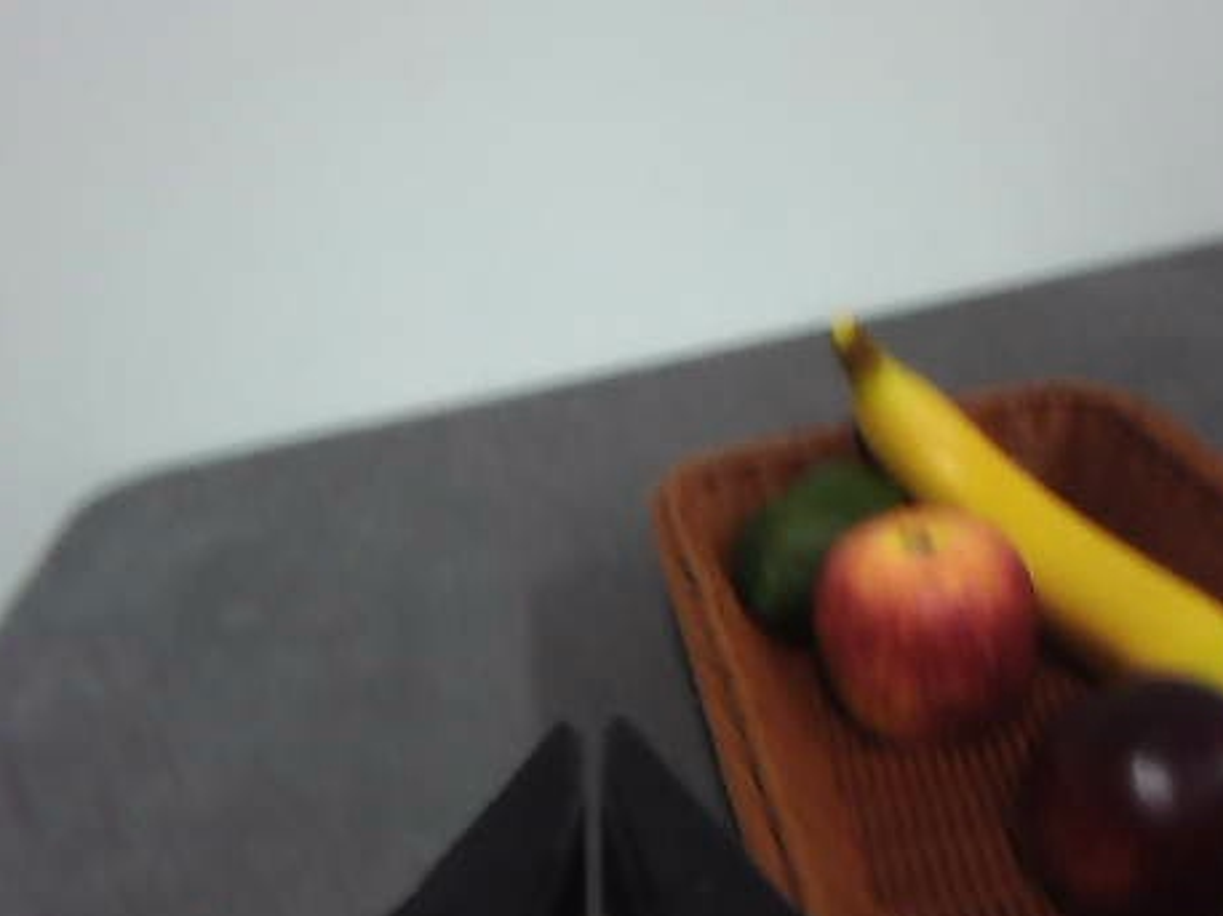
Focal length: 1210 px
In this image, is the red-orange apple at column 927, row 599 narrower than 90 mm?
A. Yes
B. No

A.

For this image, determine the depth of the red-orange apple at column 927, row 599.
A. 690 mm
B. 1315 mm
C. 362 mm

C.

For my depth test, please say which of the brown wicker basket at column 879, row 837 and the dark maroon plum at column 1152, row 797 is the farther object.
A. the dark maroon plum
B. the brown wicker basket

B.

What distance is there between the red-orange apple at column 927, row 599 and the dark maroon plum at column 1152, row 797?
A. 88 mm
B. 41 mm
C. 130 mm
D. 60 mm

A.

